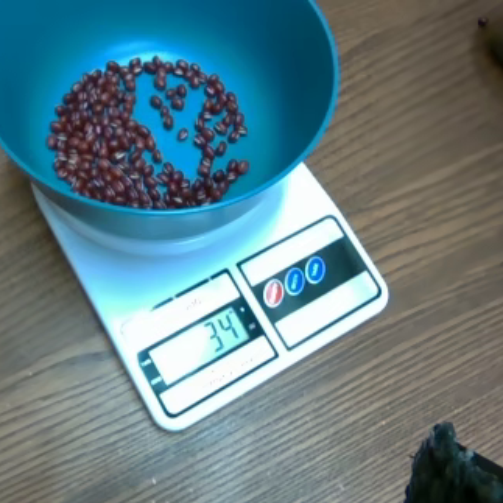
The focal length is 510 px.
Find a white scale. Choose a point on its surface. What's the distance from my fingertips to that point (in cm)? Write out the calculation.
Where the fingertips would meet: at (176, 461), depth ≈ 9.5 cm
White scale: at (221, 302), depth ≈ 27.5 cm
Ahead = object depth - fingertip depth = 27.5 - 9.5 = 18.0 cm
Right of the fingertips ≈ 2.3 cm
Down from the fingertips ≈ -2.2 cm
Straight-line distance = sqrt(ahead^2 + right^2 + down^2) = sqrt(18.0^2 + 2.3^2 + (-2.2)^2) = 18.3 cm
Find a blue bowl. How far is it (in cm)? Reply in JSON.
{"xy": [257, 41], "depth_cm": 28.0}
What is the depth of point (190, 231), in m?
0.234
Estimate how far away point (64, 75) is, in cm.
28.6
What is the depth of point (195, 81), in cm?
29.9
